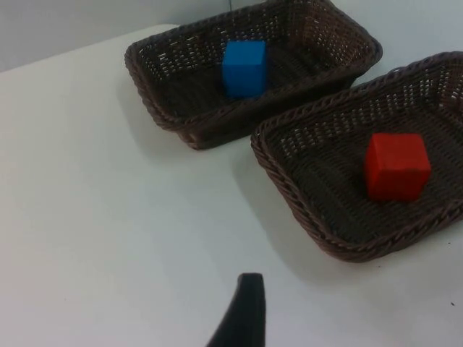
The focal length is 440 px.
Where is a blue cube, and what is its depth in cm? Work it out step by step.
Position in the image: (243, 64)
Edges: (222, 69), (265, 69)
Size in pixels = 265 − 222 = 43 px
Actual size ≈ 5.4 cm
Depth = focal length × actual size ÷ size in pixels = 440 × 5.4 ÷ 43 = 55.3 cm
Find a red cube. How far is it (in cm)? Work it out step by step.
Position in the image: (398, 166)
Edges: (364, 166), (430, 166)
Size in pixels = 430 − 364 = 66 px
Actual size ≈ 6.3 cm
Depth = focal length × actual size ÷ size in pixels = 440 × 6.3 ÷ 66 = 42.0 cm
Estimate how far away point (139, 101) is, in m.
0.624
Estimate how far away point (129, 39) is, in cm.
72.9
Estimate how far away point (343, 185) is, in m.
0.482
